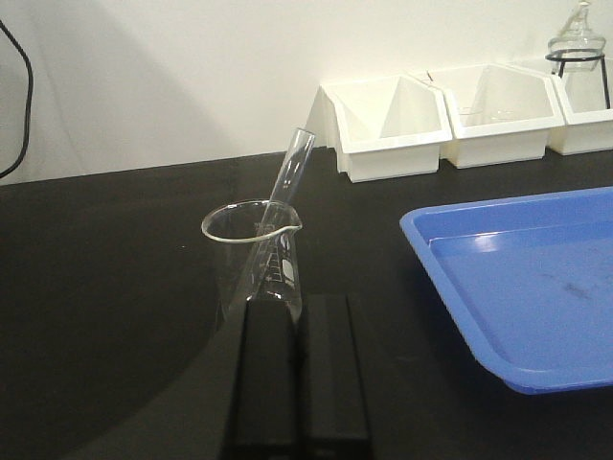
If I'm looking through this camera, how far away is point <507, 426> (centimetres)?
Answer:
about 29 centimetres
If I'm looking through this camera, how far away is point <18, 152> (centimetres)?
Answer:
about 85 centimetres
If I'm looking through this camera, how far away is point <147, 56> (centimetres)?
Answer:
about 81 centimetres
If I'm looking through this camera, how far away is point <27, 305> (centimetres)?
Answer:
about 49 centimetres
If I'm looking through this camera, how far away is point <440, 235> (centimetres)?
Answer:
about 51 centimetres
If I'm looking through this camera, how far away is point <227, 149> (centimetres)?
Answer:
about 88 centimetres
